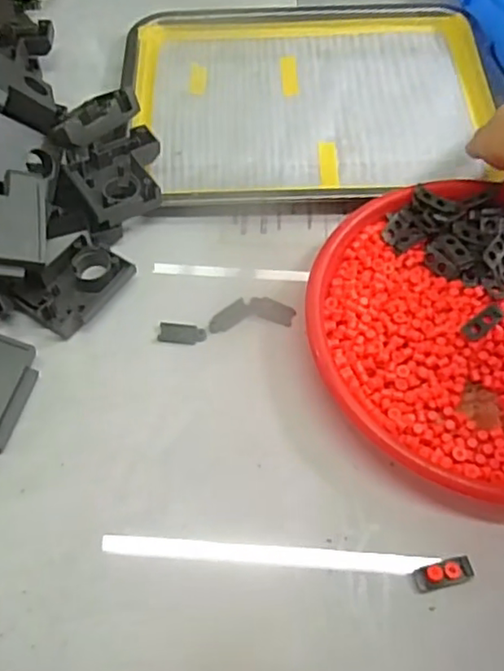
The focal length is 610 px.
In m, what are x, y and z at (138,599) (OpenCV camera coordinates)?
(-0.070, 0.163, 0.374)

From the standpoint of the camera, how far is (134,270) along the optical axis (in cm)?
47.5

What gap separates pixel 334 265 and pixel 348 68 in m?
0.259

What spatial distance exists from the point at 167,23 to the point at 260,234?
29.0cm

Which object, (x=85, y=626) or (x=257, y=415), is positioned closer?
(x=85, y=626)

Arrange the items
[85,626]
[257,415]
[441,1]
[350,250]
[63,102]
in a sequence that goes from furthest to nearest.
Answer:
[441,1], [63,102], [350,250], [257,415], [85,626]

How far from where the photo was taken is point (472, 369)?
0.440 metres

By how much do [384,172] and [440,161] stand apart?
0.049 meters

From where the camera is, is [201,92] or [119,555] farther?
[201,92]

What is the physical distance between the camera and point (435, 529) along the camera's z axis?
395 mm

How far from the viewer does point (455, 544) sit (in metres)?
0.390

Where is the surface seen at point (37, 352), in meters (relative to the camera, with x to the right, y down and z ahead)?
(-0.161, 0.013, 0.449)

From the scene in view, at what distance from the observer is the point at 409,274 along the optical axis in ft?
1.558

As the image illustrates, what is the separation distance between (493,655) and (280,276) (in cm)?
28.7

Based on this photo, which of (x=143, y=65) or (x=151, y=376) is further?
(x=143, y=65)

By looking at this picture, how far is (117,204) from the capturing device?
0.474 m

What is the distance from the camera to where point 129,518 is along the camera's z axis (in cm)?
39.6

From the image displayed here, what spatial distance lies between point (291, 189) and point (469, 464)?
270 mm

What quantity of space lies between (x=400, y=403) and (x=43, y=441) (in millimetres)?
249

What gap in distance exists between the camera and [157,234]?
50.6 centimetres

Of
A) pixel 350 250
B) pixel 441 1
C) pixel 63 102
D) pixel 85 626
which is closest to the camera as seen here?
pixel 85 626

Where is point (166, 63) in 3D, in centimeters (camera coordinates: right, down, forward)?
(-8.7, -27.8, 61.2)

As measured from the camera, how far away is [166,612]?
372 mm
